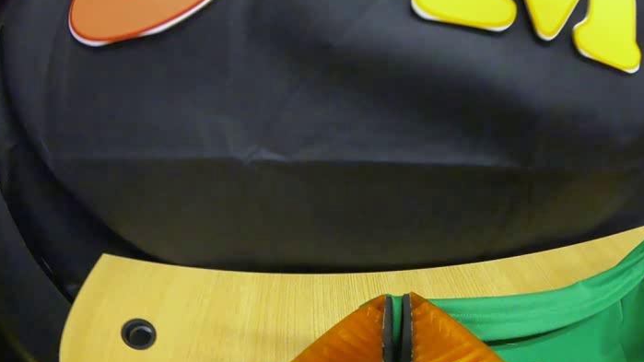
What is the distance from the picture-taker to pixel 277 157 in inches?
11.10

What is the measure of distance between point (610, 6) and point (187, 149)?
0.531m

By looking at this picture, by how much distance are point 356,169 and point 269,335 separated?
0.219 m

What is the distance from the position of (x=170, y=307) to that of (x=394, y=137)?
0.345 meters

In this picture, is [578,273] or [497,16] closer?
[497,16]

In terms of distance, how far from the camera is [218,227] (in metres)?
0.328

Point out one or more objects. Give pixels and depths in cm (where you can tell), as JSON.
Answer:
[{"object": "shirt", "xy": [587, 339]}, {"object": "table", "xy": [227, 321], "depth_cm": 28.9}]

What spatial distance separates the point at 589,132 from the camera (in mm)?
246

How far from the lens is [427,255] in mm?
346

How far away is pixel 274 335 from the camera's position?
27.1 cm

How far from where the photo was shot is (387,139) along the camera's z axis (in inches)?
10.60

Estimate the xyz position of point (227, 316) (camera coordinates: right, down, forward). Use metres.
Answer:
(-0.119, 0.171, 0.295)

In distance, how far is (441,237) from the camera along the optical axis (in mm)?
329

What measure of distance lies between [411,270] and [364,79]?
0.873 ft

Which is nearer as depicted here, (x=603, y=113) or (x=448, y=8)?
(x=448, y=8)

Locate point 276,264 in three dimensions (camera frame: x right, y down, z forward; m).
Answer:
(-0.061, 0.118, 0.357)

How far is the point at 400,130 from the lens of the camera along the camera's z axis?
26.4cm
